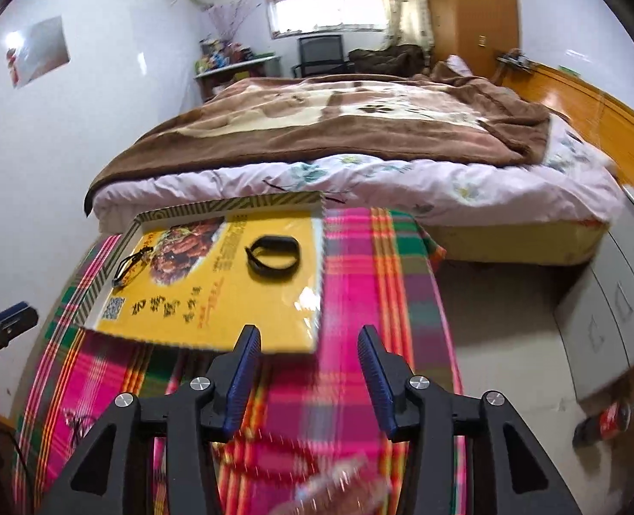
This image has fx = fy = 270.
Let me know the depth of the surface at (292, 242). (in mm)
About 311mm.
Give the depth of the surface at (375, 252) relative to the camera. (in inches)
About 12.4in.
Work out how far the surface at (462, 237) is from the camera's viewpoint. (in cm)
About 58.5cm.
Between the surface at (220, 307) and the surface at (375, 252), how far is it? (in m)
About 0.191m.
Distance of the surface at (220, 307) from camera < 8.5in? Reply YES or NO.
NO.
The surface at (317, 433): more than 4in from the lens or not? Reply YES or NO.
YES.
